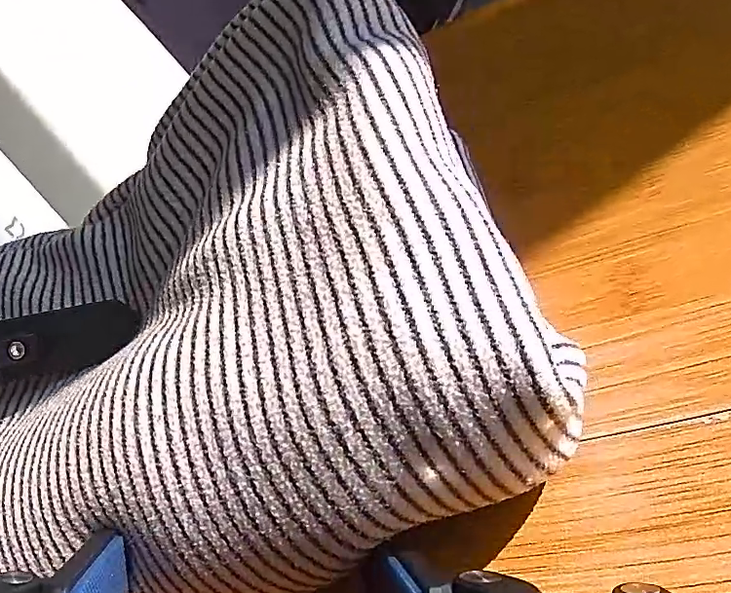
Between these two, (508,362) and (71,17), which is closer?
(508,362)

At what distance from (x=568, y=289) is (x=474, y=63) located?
0.533 feet

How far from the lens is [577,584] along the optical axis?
13.6 centimetres

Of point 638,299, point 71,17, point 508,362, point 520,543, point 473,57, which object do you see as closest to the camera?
point 508,362

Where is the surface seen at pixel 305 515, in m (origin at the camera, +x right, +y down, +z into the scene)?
(-0.011, 0.041, 0.132)

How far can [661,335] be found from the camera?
0.168 meters

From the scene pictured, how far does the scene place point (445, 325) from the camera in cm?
12.5

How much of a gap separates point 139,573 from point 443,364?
0.077m

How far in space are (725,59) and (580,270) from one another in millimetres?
104

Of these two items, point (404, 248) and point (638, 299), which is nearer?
point (404, 248)

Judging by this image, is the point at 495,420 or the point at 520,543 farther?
the point at 520,543

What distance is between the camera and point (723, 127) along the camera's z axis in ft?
0.666

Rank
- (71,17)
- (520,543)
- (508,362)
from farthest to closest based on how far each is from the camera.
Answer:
1. (71,17)
2. (520,543)
3. (508,362)

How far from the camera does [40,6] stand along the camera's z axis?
28.78 inches

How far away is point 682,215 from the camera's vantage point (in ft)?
0.621

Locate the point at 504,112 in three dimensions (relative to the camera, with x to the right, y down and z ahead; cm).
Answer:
(5.6, -7.2, 27.8)

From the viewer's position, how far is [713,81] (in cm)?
21.9

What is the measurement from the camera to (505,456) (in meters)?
0.128

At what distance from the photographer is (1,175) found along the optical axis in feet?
1.430

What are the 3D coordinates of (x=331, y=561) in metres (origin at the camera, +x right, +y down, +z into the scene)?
(-0.006, 0.052, 0.139)

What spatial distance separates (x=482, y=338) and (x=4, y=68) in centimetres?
74.3

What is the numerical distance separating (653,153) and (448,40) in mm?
172

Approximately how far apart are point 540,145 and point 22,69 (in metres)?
0.659
